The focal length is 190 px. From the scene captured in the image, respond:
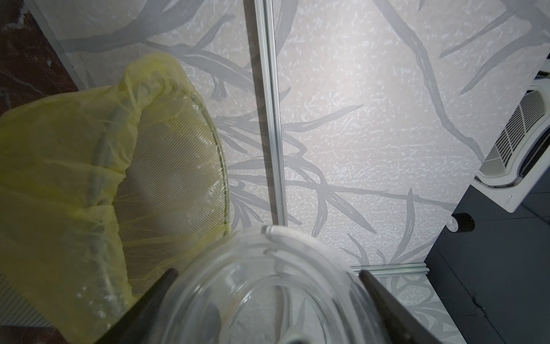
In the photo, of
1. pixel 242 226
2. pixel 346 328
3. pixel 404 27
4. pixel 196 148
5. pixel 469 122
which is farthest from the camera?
pixel 242 226

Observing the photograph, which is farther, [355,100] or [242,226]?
[242,226]

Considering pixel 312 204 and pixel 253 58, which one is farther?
pixel 312 204

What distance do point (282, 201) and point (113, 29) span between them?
0.504 m

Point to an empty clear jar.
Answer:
[268, 297]

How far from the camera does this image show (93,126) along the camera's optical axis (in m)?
0.118

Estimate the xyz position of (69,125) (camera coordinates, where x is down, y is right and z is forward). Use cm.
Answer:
(-2.5, -12.1, 11.4)

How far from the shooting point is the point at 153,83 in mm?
170

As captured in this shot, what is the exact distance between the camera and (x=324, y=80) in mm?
416

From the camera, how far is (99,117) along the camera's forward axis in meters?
0.121

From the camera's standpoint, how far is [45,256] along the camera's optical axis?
0.341ft

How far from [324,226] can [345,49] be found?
499mm

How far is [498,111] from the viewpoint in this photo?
1.466 ft

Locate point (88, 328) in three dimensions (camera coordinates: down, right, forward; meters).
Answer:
(0.086, -0.108, 0.112)

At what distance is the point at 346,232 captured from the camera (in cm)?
69.2

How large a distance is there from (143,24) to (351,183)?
0.594 metres

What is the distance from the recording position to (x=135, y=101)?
145 millimetres

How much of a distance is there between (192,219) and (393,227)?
0.661 m
